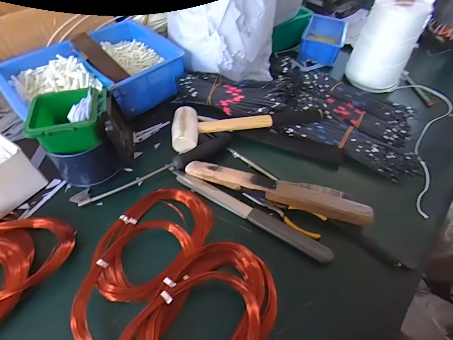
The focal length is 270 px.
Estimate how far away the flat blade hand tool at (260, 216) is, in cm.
38.9
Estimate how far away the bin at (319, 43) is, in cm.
67.9
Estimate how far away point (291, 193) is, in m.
0.39
